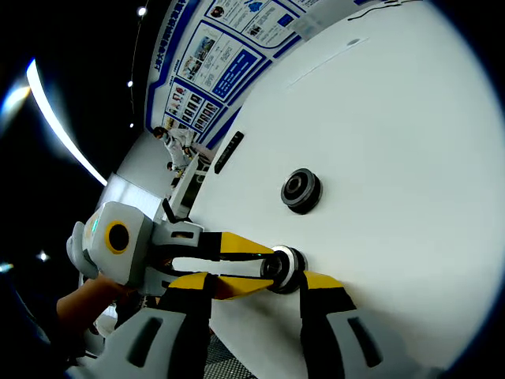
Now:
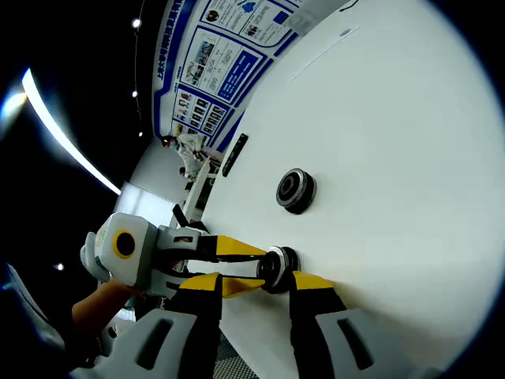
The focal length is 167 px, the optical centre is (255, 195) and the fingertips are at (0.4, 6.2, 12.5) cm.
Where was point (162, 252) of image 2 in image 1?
[157, 248]
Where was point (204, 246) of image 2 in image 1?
[205, 243]
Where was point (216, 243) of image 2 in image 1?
[220, 240]
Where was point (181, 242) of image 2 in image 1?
[179, 237]
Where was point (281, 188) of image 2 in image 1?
[286, 187]
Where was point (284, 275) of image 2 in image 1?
[294, 274]
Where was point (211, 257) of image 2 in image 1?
[212, 255]
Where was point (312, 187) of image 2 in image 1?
[319, 188]
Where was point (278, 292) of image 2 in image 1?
[285, 292]
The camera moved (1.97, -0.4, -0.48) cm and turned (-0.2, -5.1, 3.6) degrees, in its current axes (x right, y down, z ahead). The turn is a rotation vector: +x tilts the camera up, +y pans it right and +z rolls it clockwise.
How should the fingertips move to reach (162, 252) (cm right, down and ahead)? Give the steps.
In image 1: (157, 248)
Lens distortion: too large to triangulate
Depth by eye ≈ 15.6 cm
Right of the camera ≈ -10.3 cm
Down from the camera ≈ 6.2 cm
From the fingertips = (right, down, depth) - fingertips = (-10.3, 6.2, 15.6) - (0.4, 6.2, 12.5) = (-10.7, 0.0, 3.1) cm
If I closed now, would that point be between the fingertips? no
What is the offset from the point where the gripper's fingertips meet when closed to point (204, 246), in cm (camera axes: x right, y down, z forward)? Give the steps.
In image 1: (205, 243)
Lens distortion: small
Corrected for the turn = (205, 243) rotated by (0.2, 5.1, -3.6) degrees = (224, 244)
Parallax in x = 224 - 204 = 20 px
Pixels from centre = 224 - 255 = -31 px
Depth = (focal length * move right - pixels from centre * move ahead) / parallax = (167 * 1.97 - (-31) * (-0.48)) / 20 = (328.99 - 14.88) / 20 = 314.11 / 20 = 15.7 cm
Right of the camera ≈ -5.1 cm
Down from the camera ≈ 5.1 cm
From the fingertips = (right, down, depth) - fingertips = (-5.1, 5.1, 15.7) - (0.4, 6.2, 12.5) = (-5.5, -1.1, 3.2) cm
If I closed now, would that point be between the fingertips? no
